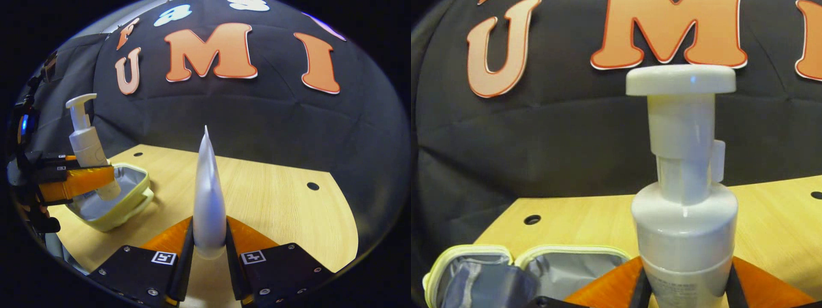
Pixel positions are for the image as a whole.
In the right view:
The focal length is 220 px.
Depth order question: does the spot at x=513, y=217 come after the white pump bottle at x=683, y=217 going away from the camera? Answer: yep
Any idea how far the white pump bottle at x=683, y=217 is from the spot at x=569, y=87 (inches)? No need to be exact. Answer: 21 inches
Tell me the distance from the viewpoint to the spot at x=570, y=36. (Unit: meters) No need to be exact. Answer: 0.48 meters
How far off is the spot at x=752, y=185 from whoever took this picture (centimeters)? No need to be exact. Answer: 58 centimeters
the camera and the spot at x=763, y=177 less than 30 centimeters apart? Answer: nope
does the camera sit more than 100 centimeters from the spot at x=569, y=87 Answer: nope
